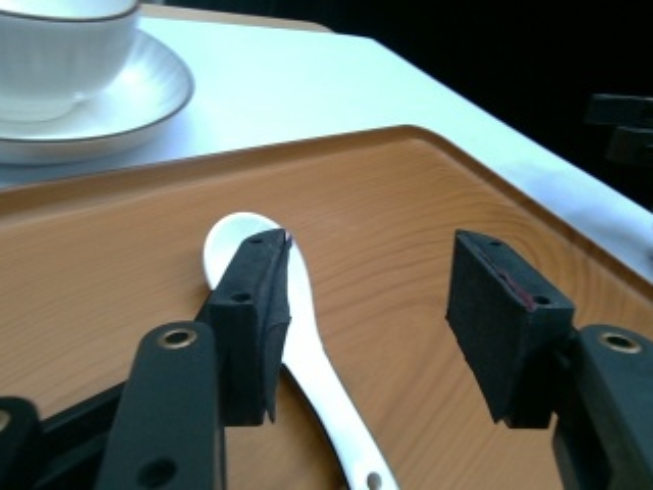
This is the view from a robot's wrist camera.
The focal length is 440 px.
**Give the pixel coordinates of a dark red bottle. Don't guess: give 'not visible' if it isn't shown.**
not visible

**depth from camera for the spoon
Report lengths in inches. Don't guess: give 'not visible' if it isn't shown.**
7.6 inches.

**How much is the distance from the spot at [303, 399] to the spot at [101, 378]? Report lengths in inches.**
3.4 inches.

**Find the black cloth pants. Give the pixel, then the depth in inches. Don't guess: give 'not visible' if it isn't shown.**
not visible

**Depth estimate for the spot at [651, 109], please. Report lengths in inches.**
14.2 inches.

